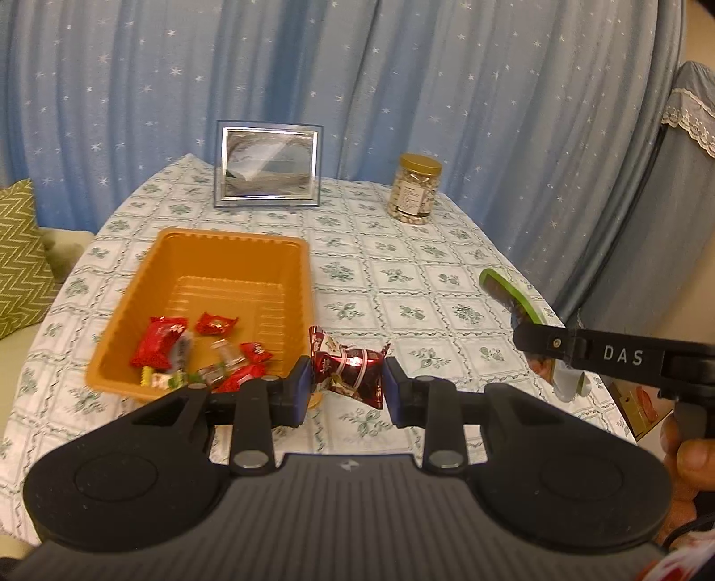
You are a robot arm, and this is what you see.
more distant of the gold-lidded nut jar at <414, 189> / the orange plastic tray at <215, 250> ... gold-lidded nut jar
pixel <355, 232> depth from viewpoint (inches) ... 25.3
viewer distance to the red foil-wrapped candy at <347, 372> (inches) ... 5.8
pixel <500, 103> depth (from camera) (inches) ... 34.7
